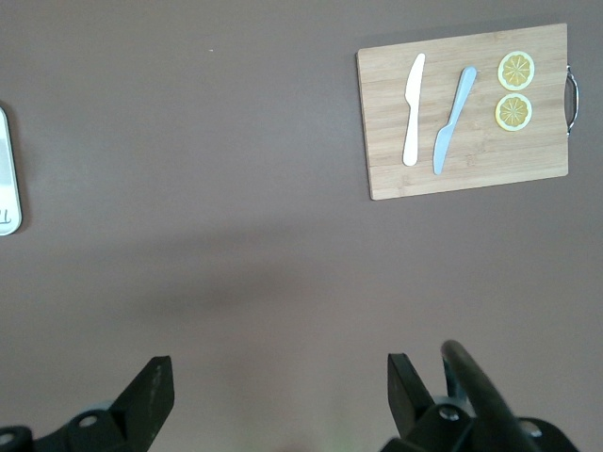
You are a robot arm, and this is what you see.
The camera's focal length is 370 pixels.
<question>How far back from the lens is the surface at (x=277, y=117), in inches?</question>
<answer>23.3 inches</answer>
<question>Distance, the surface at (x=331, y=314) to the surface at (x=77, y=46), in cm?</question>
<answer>60.3 centimetres</answer>
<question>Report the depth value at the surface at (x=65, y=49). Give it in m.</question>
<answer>0.572 metres</answer>
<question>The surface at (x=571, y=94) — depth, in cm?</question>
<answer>59.2 centimetres</answer>
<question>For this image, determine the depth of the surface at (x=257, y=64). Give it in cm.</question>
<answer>58.0 centimetres</answer>
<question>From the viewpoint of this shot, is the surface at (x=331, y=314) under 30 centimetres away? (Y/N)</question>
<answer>N</answer>
